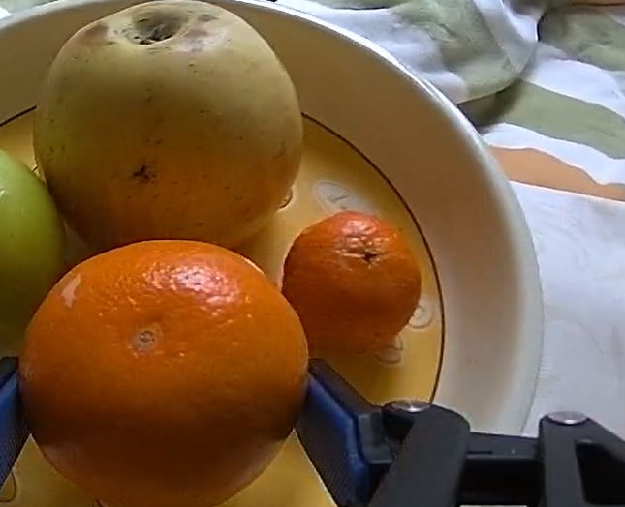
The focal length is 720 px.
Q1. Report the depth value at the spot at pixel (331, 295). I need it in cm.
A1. Maybe 16.9 centimetres.

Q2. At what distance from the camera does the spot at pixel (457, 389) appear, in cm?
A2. It's about 17.2 centimetres away.

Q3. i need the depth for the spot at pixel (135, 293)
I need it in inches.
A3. Roughly 4.5 inches from the viewpoint.

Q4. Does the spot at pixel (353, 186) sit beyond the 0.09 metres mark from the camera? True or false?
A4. true

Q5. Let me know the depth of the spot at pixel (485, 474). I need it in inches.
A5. Looks like 3.7 inches.

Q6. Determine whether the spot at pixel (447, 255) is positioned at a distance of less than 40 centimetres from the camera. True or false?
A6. true

